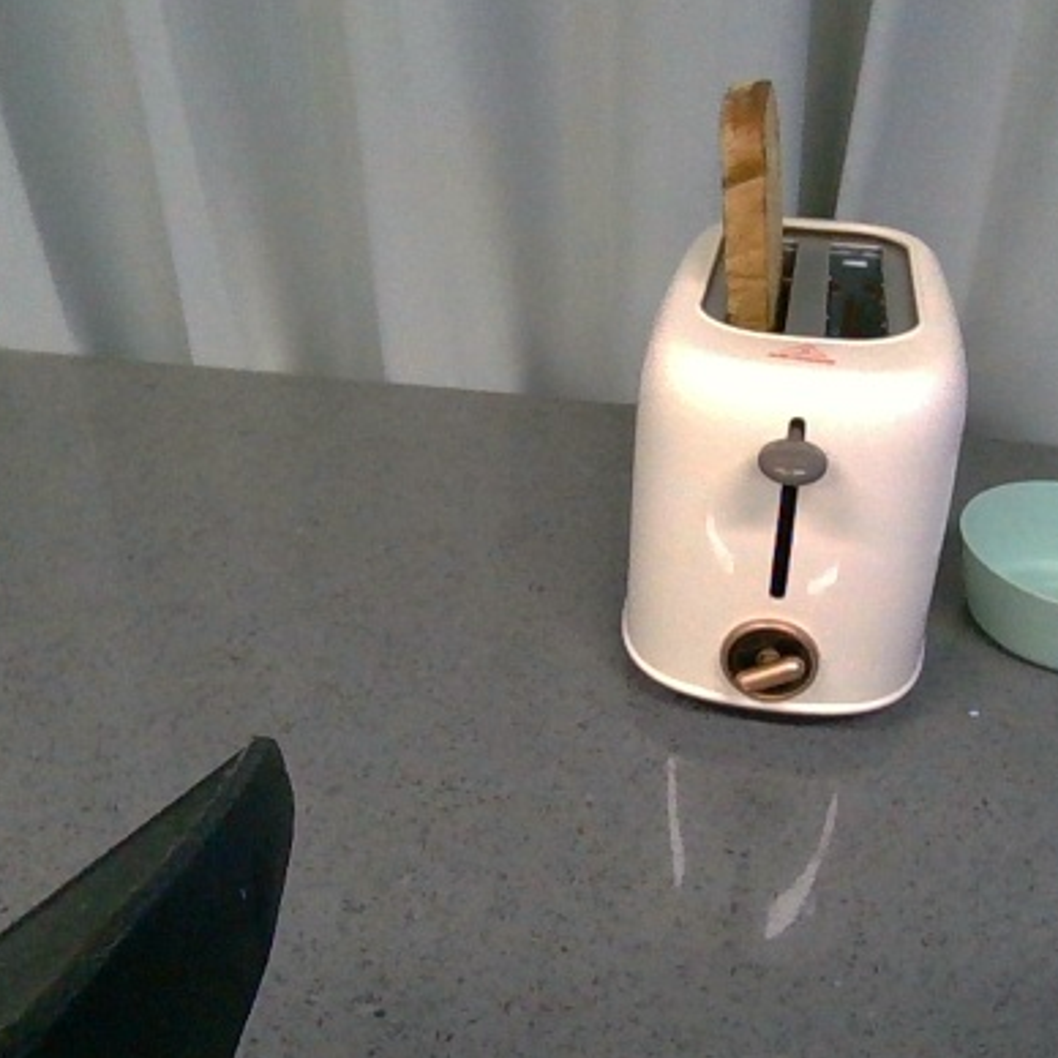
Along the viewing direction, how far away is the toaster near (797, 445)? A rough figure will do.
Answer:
I'd estimate 37 cm.
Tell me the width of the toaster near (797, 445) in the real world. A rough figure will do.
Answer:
Just about 12 cm.
